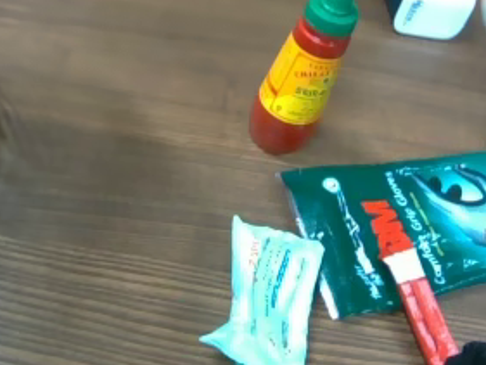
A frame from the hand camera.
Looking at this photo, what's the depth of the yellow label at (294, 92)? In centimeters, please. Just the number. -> 46.8
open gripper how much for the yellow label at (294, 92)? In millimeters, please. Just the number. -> 54
